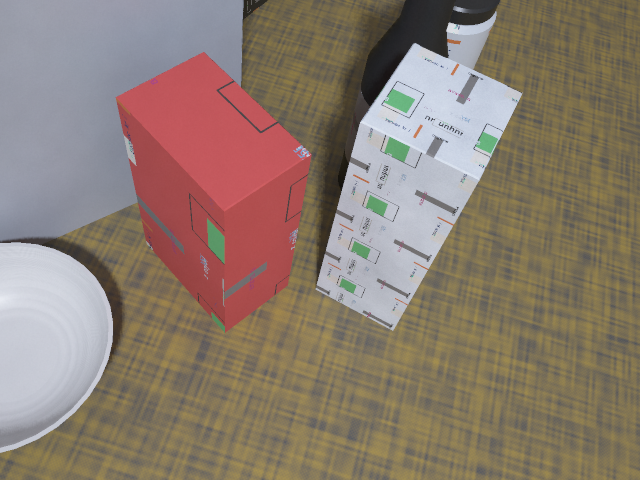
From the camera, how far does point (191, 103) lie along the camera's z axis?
1.233ft

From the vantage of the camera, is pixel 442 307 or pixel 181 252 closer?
pixel 181 252

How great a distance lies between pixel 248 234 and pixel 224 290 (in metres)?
0.056

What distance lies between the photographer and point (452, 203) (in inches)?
14.01

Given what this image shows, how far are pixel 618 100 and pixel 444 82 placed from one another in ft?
1.282

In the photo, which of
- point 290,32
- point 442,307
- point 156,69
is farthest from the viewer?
point 290,32

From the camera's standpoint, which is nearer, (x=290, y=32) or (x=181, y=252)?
(x=181, y=252)

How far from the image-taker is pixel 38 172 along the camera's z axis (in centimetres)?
44.1

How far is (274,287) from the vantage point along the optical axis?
493 mm

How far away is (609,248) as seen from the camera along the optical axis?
57.1cm

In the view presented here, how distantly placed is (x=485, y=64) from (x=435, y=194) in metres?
0.367

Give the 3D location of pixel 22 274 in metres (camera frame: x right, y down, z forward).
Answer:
(-0.216, 0.025, 0.469)

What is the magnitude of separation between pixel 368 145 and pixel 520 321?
248mm

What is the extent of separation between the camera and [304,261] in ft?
1.728

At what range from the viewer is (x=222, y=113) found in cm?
37.5

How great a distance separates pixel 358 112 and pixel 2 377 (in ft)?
1.035

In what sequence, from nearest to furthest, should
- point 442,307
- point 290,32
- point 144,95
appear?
point 144,95 < point 442,307 < point 290,32

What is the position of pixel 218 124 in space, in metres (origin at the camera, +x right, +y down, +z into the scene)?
(-0.058, -0.066, 0.370)

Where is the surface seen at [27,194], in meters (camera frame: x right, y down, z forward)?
(-0.204, -0.032, 0.452)

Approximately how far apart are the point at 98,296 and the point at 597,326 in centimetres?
39.1

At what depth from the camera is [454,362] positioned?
1.634ft

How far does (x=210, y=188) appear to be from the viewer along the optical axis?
0.348 meters
